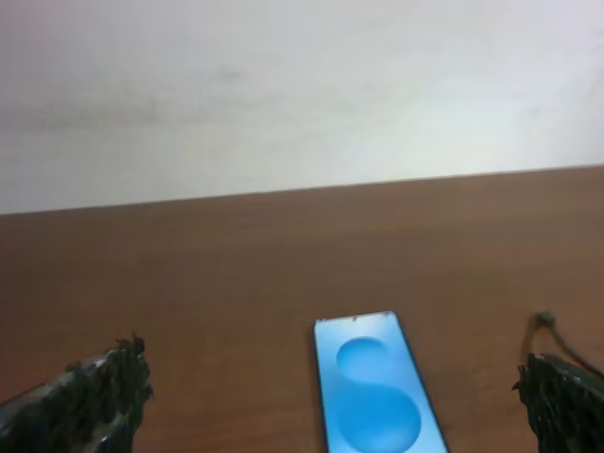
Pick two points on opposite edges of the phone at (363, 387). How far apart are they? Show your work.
True span ≈ 7.4 cm
Endpoints: (321, 393), (421, 381)
Span in pixels = √((421 - 321)² + (393 - 381)²) = 101 px
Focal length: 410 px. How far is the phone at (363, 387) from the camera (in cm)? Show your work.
Depth = focal length × true span / span in pixels = 410 × 7.4 / 101 = 30.0 cm
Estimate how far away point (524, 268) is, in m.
0.434
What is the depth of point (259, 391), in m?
0.307
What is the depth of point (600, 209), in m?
0.546
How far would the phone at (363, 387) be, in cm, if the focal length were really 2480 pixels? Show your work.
Depth = focal length × true span / span in pixels = 2480 × 7.4 / 101 = 181.7 cm
